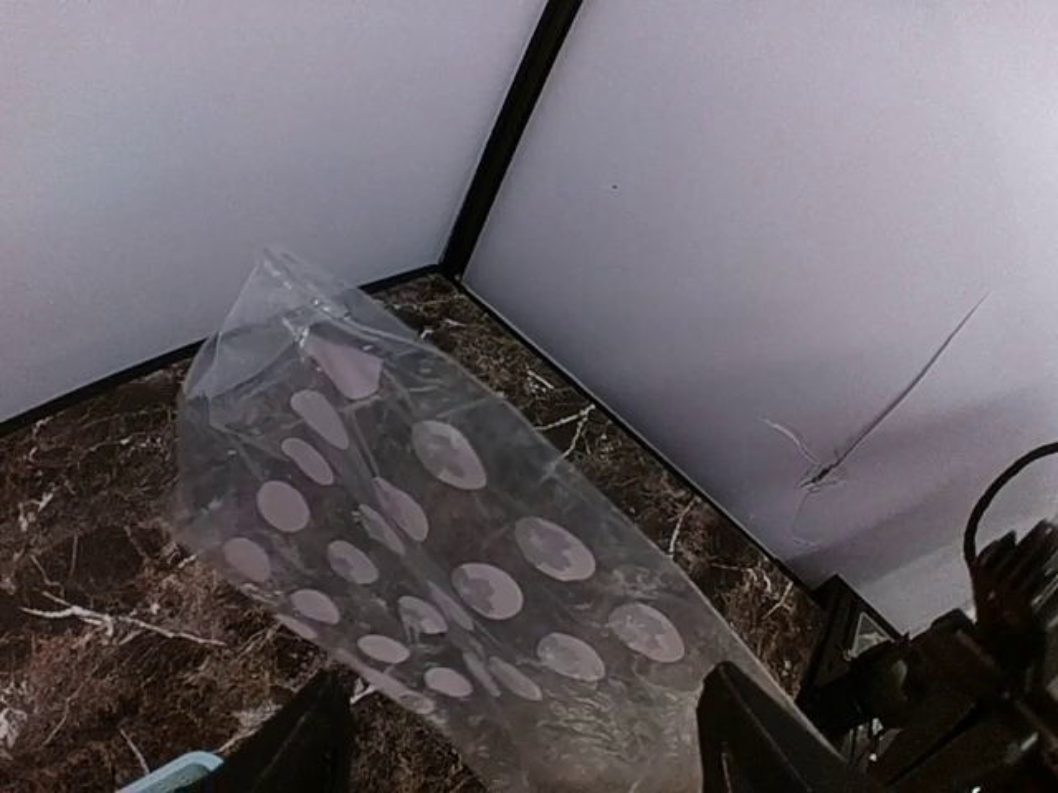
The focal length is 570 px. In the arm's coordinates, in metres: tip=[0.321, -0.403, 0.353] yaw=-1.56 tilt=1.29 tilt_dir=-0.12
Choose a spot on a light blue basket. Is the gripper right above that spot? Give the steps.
Light blue basket: at (192, 767)
Going straight down, the gripper lands: below the image
Gap right in the image ≈ -0.089 m
Gap up in the image ≈ 0.006 m
Image right, in the arm's axes = (cos(yaw), sin(yaw)) = (cos(-1.56), sin(-1.56)) = (0.011, -1.000)
Image up, in the arm's axes = (-sin(yaw), cos(yaw)) = (1.000, 0.011)
Move = gap right × image right + gap up × image up = -0.089 × (0.011, -1.000) + 0.006 × (1.000, 0.011) = (0.005, 0.089) m
Goal = tip + move = (0.321, -0.403) + (0.005, 0.089) = (0.326, -0.314) m
Distance to move = √(0.005² + 0.089²) = 0.089 m
Lined up (within 0.02 m)? 0.089 ≥ 0.02, so no
